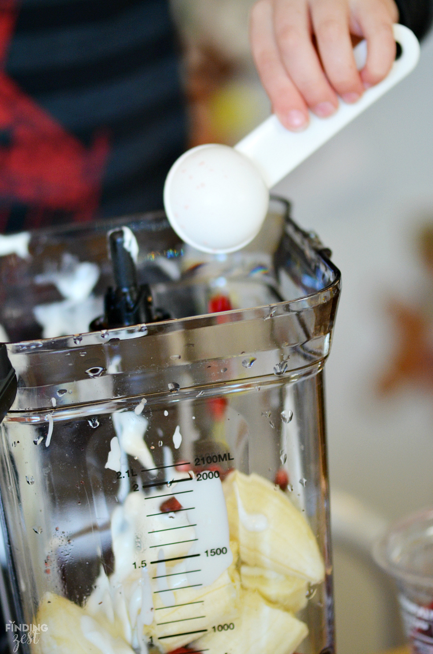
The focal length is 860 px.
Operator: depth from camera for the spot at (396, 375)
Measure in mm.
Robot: I'd say 580 mm.
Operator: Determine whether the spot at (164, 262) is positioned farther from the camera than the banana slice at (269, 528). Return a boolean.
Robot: True
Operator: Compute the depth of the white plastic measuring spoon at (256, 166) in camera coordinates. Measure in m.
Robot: The camera is 0.390 m from the white plastic measuring spoon at (256, 166).
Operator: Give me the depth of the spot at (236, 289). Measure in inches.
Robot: 17.6 in.
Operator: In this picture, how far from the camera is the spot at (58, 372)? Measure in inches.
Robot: Close to 12.3 in.
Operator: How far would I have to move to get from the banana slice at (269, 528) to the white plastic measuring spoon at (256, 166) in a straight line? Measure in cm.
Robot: They're about 16.1 cm apart.
